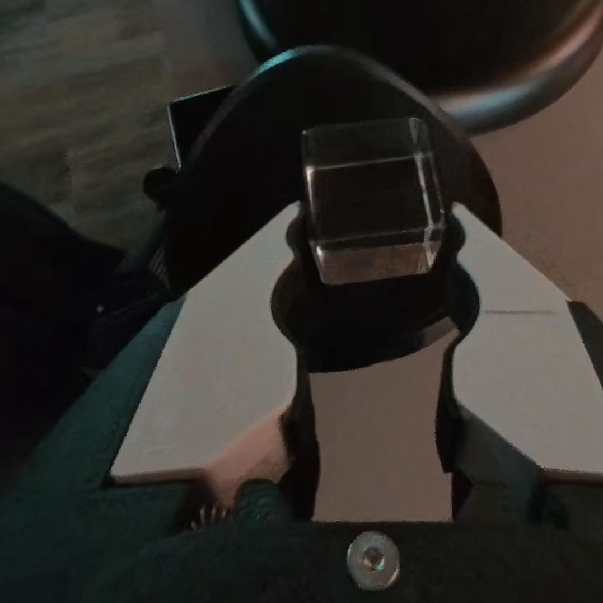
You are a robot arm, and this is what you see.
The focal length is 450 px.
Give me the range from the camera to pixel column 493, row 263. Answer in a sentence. From the viewpoint of this photo, pixel column 493, row 263 is 9.8 cm away.
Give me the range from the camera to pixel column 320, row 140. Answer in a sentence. From the viewpoint of this photo, pixel column 320, row 140 is 12.8 cm away.
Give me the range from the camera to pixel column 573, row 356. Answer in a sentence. From the viewpoint of this photo, pixel column 573, row 356 is 7.5 cm away.
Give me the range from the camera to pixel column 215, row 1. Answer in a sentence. From the viewpoint of this photo, pixel column 215, row 1 is 28.8 cm away.
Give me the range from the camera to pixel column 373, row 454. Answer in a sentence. From the viewpoint of this photo, pixel column 373, row 454 is 22.7 cm away.
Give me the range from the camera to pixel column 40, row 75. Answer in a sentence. From the viewpoint of this photo, pixel column 40, row 75 is 134.6 cm away.
